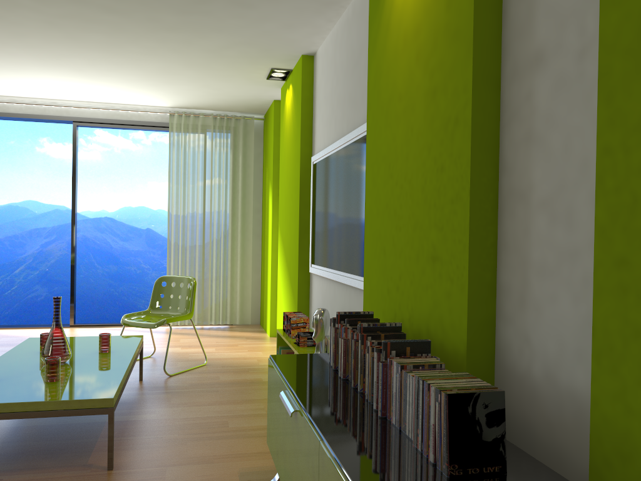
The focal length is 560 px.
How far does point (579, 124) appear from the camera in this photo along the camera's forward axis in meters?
1.43

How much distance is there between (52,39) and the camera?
4350mm

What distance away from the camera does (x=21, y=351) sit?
12.0 feet

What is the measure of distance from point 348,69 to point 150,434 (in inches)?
98.8

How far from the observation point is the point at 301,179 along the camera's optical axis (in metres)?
4.61

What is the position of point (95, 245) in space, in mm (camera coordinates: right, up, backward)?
(-5010, -105, -12359)

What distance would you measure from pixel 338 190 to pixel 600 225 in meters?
2.50

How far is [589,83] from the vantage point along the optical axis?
4.59ft

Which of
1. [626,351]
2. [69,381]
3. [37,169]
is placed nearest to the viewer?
[626,351]

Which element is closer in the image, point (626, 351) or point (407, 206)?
point (626, 351)

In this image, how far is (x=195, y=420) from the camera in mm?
3381

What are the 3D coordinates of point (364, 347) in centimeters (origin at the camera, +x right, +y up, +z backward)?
(16, -38, -198)

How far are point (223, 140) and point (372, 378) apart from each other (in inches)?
213

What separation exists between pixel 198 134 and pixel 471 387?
591cm

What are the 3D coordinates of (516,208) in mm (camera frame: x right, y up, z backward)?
(602, 97, -1702)

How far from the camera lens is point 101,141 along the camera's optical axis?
12.4 meters

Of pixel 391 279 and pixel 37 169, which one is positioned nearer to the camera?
pixel 391 279

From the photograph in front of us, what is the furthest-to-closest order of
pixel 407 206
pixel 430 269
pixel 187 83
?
pixel 187 83 > pixel 407 206 > pixel 430 269

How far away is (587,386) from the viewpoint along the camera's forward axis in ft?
4.55

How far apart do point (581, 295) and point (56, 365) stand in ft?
8.53

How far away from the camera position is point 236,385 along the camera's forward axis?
418cm

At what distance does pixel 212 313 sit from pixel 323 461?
549 cm

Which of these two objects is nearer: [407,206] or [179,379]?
[407,206]
